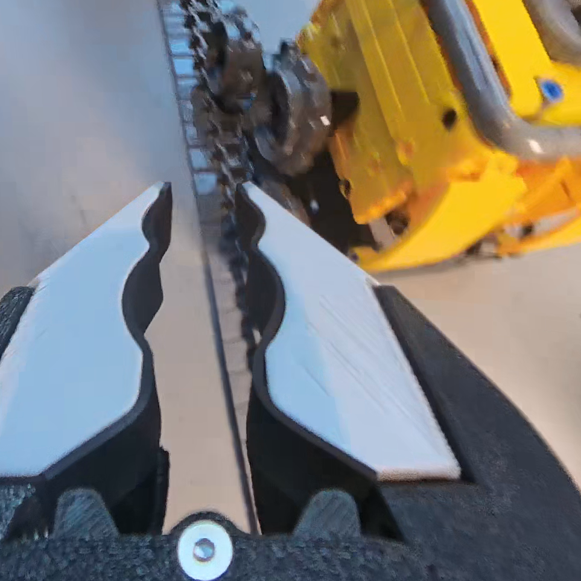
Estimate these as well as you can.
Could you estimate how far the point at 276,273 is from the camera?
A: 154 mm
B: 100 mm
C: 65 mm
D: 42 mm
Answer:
B: 100 mm
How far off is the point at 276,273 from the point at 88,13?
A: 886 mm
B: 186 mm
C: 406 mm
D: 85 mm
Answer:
B: 186 mm
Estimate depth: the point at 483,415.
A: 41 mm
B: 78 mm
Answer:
B: 78 mm
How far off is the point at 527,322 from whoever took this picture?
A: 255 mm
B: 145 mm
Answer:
A: 255 mm
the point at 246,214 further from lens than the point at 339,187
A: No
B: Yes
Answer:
A: No
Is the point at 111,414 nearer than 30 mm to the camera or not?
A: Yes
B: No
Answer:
B: No
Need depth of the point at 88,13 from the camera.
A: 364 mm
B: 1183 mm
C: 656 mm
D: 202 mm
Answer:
D: 202 mm
